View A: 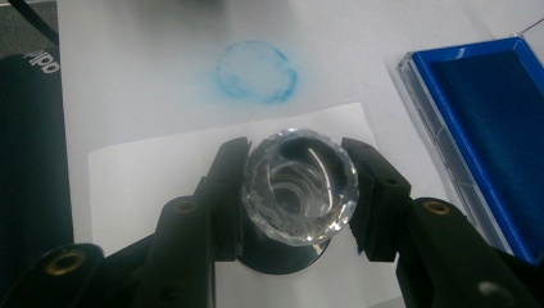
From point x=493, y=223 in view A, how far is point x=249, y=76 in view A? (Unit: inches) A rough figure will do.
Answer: That's roughly 6 inches.
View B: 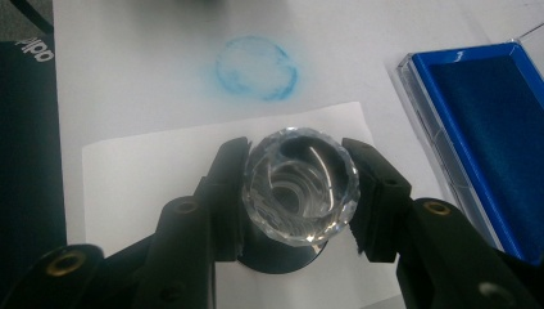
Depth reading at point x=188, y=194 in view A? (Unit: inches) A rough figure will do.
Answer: That's 5 inches.
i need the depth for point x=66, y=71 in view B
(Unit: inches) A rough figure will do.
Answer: 6 inches from the camera.
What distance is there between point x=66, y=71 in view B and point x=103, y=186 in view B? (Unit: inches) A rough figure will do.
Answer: That's roughly 3 inches.
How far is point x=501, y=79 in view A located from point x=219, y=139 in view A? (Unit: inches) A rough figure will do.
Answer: About 7 inches apart.
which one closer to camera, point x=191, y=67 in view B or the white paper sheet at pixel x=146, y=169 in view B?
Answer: the white paper sheet at pixel x=146, y=169 in view B
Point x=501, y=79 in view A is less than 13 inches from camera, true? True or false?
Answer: true
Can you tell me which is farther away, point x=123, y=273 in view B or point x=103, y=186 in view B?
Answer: I think point x=103, y=186 in view B.
